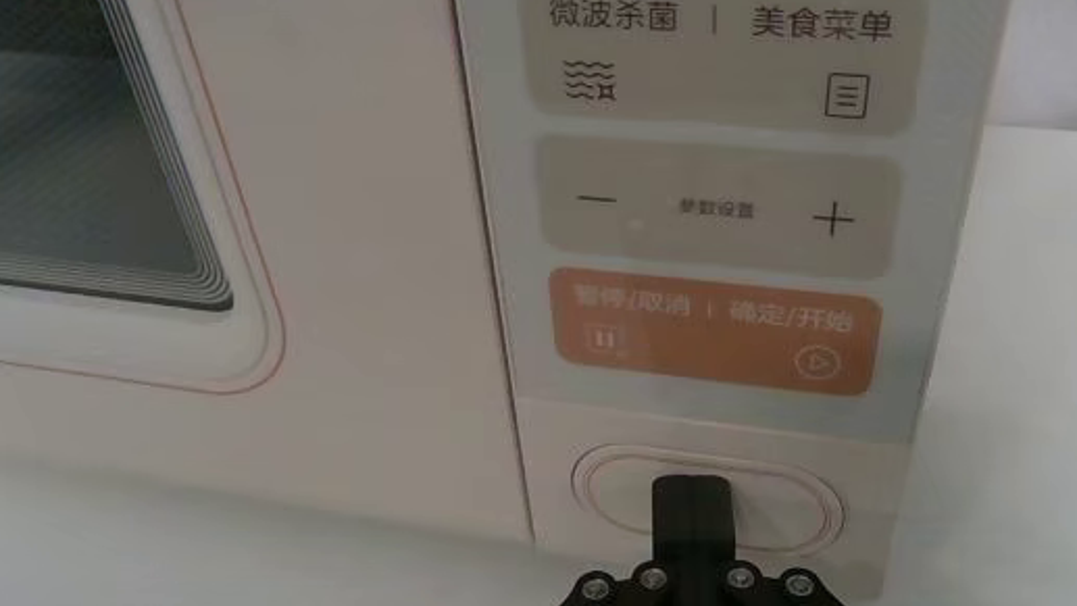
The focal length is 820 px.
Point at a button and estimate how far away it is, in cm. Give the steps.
Location: (790, 211)
Edges: (543, 196), (894, 219)
Size in the image = sqrt((894 - 543)^2 + (219 - 196)^2) = 352 px
Real size: about 5.9 cm
Distance = focal length * real size / size in the image = 820 * 5.9 / 352 = 13.7 cm
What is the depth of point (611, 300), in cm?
15.1
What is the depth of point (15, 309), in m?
0.191
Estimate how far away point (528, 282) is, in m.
0.153
